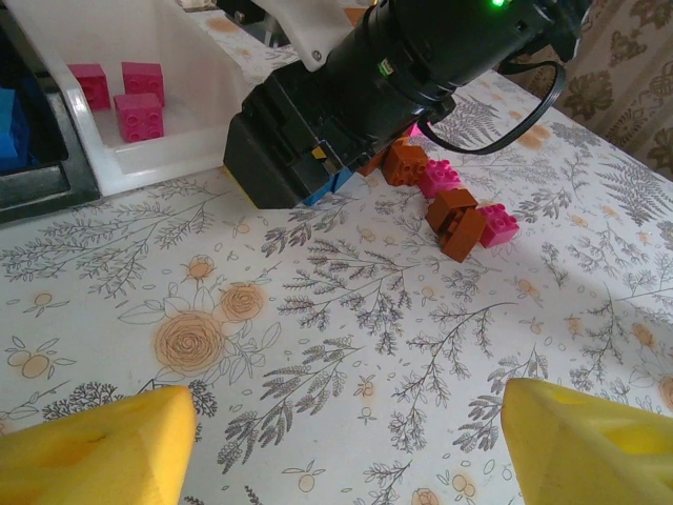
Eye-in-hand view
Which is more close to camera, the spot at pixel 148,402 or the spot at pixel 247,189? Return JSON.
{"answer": "spot at pixel 148,402"}

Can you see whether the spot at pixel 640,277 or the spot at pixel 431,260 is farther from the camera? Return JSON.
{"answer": "spot at pixel 640,277"}

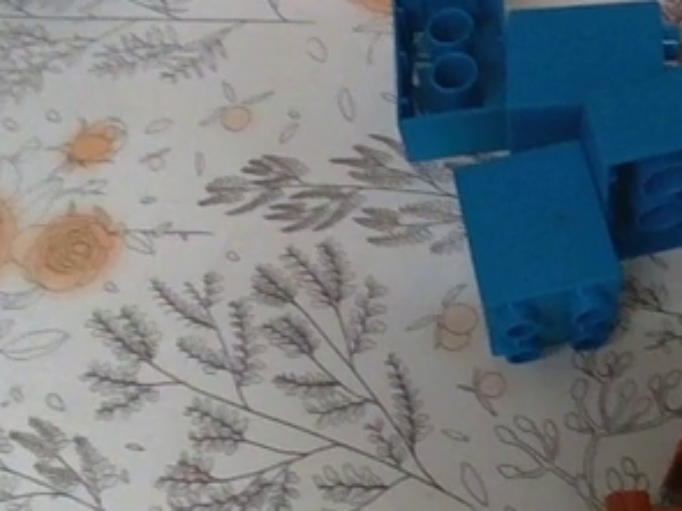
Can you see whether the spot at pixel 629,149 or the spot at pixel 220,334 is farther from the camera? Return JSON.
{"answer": "spot at pixel 220,334"}

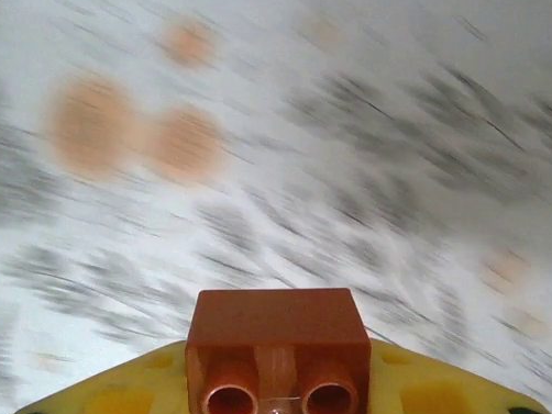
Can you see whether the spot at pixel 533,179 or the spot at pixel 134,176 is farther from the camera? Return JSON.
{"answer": "spot at pixel 134,176"}

